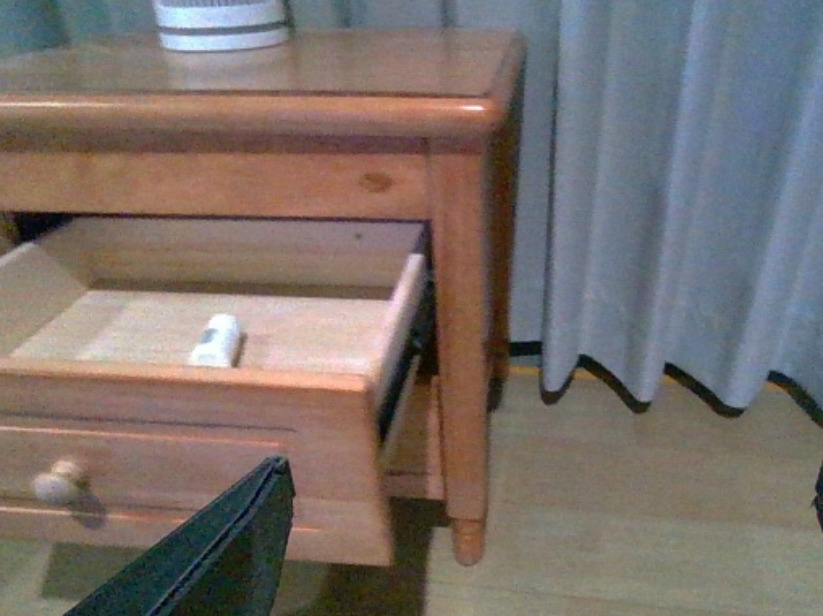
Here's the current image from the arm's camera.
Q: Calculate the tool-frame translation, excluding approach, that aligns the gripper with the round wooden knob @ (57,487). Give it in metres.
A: 0.261 metres to the left and 0.187 metres down.
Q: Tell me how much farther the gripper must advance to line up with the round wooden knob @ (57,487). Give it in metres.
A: 0.196 metres.
